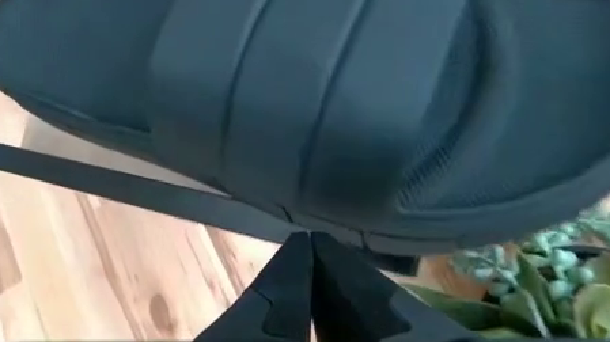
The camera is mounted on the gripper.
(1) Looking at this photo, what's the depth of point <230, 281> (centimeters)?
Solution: Somewhere near 33.2 cm.
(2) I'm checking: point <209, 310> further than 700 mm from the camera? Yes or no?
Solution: No.
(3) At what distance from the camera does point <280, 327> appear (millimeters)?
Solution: The camera is 61 mm from point <280, 327>.
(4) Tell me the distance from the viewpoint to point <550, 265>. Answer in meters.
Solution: Roughly 0.227 m.
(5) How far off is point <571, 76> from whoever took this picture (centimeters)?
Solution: I'd estimate 11.7 cm.
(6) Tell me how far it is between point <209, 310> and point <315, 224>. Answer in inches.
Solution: ~9.8 in
